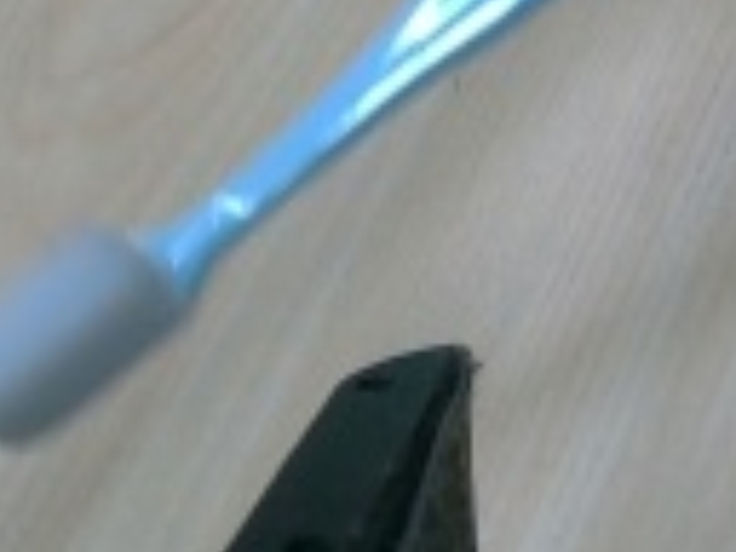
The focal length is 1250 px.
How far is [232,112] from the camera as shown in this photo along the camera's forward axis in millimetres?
227

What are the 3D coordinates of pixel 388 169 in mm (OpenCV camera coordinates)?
(4, -18, 213)

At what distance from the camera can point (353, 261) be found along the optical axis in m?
0.208

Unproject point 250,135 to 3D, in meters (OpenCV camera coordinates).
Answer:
(-0.018, -0.024, 0.224)

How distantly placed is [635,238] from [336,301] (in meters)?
0.049

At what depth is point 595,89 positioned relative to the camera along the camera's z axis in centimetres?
20.7

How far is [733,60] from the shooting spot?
0.201 meters

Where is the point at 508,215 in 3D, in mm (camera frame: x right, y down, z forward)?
(23, -10, 202)

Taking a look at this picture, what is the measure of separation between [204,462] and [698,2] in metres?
0.110

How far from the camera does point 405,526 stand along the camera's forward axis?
0.080 metres

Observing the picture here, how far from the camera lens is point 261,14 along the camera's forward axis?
0.234 m

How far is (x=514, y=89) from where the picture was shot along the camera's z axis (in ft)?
0.694

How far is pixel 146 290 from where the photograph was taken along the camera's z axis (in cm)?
16.0

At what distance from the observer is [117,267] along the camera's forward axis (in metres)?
0.161
